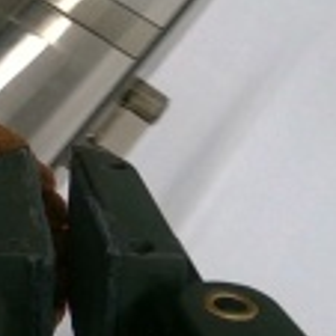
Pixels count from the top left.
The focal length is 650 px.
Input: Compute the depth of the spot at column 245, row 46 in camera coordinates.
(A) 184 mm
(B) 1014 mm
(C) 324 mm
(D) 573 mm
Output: C
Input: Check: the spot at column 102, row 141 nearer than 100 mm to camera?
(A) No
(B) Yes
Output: A
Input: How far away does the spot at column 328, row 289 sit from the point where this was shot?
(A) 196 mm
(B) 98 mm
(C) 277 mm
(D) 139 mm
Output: C
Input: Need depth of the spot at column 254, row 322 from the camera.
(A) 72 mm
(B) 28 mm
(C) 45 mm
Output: A
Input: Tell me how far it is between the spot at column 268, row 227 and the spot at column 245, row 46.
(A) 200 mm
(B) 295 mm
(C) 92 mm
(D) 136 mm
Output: C
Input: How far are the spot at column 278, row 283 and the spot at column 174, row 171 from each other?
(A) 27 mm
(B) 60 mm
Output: B
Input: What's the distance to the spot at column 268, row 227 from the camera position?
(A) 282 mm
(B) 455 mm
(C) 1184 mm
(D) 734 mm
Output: A
